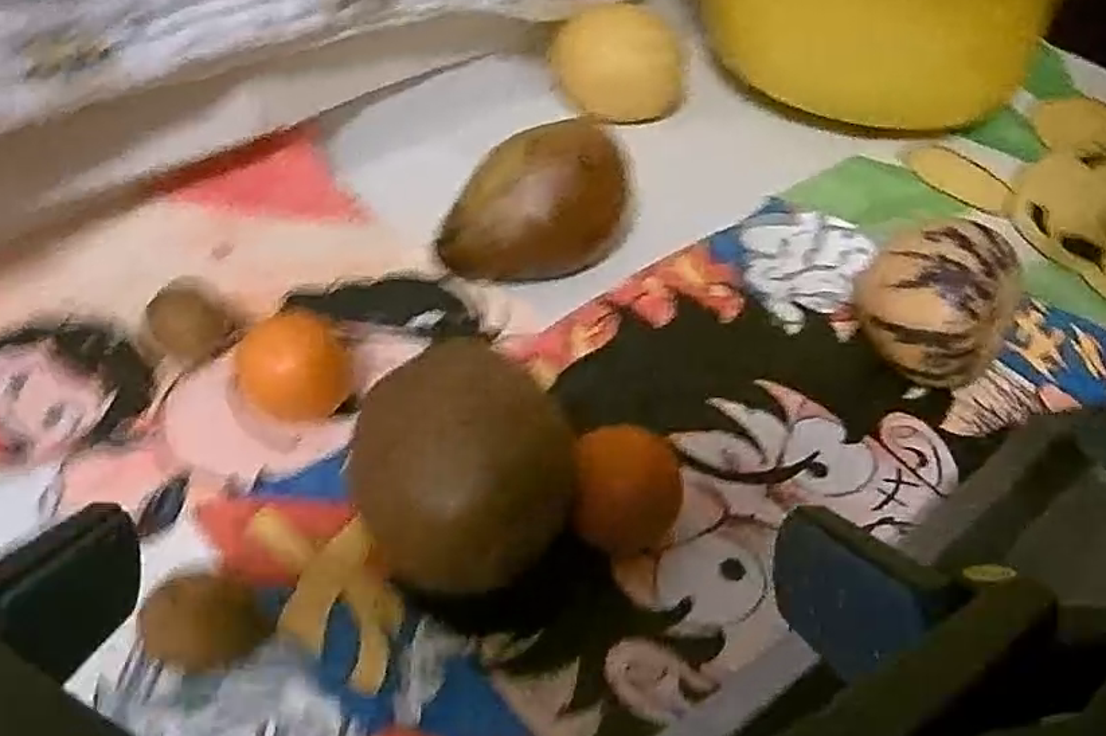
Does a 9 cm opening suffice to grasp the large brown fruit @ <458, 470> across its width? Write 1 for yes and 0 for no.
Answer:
1
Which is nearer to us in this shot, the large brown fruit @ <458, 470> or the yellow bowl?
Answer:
the large brown fruit
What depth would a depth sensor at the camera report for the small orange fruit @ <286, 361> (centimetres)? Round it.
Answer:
29 cm
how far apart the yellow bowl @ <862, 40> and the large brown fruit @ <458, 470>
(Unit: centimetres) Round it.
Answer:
28 cm
